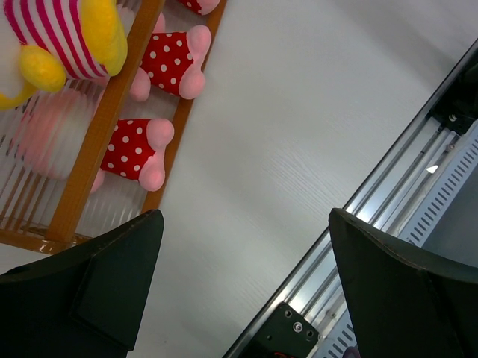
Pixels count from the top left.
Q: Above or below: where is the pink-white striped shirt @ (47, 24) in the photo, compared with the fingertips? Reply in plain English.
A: In the photo, the pink-white striped shirt @ (47, 24) is above the fingertips.
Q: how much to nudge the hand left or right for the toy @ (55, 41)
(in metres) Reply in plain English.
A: I need to move sideways to line up with the toy @ (55, 41), and the move is 0.153 m left.
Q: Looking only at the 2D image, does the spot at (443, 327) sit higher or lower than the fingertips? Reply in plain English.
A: The spot at (443, 327) is lower in the 2D image.
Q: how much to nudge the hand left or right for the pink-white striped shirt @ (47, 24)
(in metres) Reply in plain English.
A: I need to move sideways to line up with the pink-white striped shirt @ (47, 24), and the move is 0.156 m left.
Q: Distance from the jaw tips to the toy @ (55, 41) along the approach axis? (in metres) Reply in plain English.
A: Measured along the approach axis, the fingertips are short of the toy @ (55, 41) by 0.151 m.
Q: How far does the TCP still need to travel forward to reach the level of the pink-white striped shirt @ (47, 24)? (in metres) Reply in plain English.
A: The fingertips would draw even with the pink-white striped shirt @ (47, 24) after a forward move of 0.156 m.
